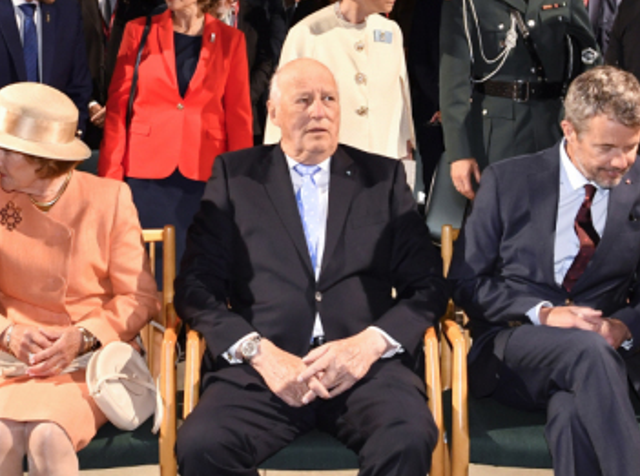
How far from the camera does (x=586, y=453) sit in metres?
2.79

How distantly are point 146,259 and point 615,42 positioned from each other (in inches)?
80.5

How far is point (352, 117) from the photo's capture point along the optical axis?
415 cm

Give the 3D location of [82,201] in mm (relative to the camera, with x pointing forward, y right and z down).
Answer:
(3160, -617, -95)

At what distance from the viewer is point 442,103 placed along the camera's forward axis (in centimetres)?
405

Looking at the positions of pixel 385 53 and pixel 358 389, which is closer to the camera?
pixel 358 389

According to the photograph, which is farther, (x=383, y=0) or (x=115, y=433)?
(x=383, y=0)

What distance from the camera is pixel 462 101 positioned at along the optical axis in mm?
4012

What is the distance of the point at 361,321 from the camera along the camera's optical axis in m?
3.11

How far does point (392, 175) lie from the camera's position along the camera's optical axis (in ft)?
10.7

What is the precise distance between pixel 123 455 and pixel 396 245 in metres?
0.89

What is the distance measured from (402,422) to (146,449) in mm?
633

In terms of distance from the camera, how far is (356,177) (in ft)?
10.6

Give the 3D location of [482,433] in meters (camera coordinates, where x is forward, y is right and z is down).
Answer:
(2.93, 0.39, 0.47)

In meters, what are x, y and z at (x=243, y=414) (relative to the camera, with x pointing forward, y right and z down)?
(2.88, -0.18, 0.42)

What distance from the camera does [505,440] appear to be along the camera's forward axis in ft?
9.53

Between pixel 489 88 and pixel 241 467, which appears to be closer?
pixel 241 467

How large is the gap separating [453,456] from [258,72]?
2831mm

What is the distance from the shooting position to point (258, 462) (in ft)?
9.34

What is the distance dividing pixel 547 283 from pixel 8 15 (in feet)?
6.90

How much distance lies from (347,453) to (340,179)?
737 mm
